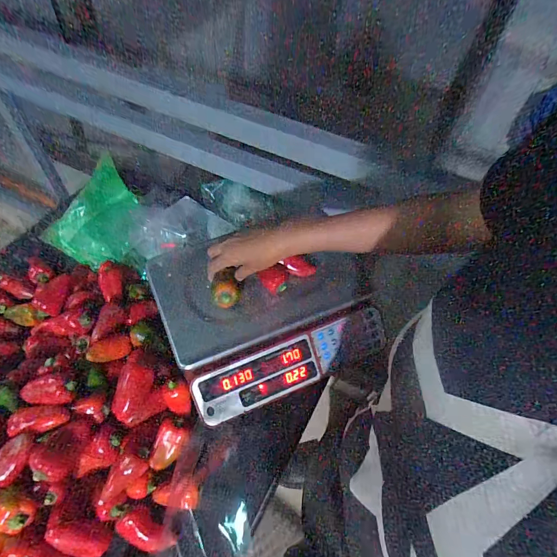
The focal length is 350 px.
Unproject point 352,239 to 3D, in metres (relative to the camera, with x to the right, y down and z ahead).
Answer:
(0.097, -0.050, 0.479)

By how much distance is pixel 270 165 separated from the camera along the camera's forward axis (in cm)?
75.8

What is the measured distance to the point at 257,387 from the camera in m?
0.55

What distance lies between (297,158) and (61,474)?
2.080 feet

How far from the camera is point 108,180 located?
759 millimetres

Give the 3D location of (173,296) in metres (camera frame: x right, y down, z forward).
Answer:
(-0.177, 0.030, 0.573)

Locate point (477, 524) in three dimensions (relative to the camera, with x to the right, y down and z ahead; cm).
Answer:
(10.7, 13.2, 18.3)

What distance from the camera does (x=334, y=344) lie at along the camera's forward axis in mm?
596

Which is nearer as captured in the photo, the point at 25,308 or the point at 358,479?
the point at 358,479

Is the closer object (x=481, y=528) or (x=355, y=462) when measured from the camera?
(x=481, y=528)

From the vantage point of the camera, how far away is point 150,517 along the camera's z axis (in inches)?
17.99

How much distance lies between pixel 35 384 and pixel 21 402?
31 mm

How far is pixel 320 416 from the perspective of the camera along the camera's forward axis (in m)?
0.58

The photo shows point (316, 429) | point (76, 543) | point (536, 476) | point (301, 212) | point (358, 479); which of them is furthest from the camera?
point (301, 212)

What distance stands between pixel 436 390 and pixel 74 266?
69.7cm

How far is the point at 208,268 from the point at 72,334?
261 millimetres

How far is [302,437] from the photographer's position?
568 millimetres

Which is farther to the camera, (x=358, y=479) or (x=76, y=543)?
(x=76, y=543)

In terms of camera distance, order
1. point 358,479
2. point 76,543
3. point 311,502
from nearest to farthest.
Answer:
1. point 358,479
2. point 76,543
3. point 311,502

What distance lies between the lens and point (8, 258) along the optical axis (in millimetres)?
694

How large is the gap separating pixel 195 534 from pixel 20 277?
57.1 centimetres

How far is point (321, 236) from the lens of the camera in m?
0.49

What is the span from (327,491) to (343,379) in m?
0.18
